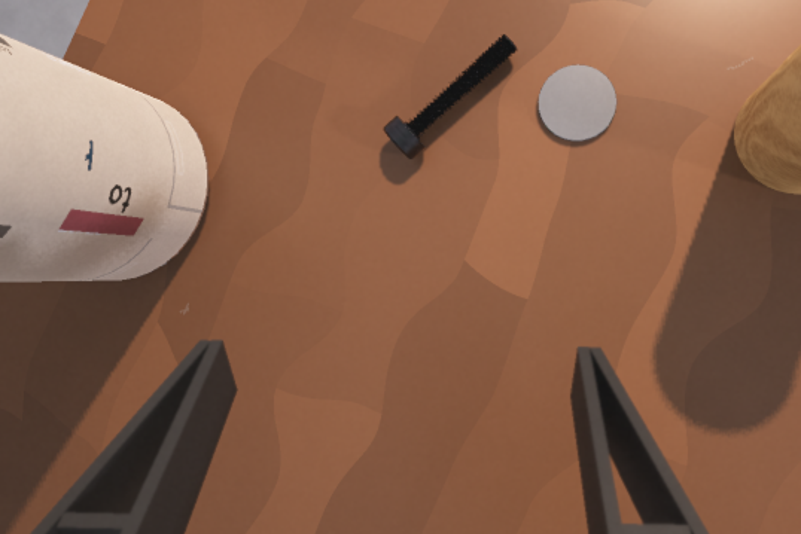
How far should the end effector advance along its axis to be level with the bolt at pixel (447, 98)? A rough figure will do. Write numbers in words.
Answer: Ninety-one millimetres.
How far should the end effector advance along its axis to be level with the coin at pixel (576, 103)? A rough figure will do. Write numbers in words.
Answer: Ninety-one millimetres.
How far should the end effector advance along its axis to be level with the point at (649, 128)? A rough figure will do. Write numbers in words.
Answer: Eighty-six millimetres.
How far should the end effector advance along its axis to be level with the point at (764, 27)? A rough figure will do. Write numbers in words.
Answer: Ninety-nine millimetres.
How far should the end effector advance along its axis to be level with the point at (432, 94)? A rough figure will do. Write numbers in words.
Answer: Ninety-nine millimetres.
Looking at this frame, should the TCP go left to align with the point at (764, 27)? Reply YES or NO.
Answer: NO.
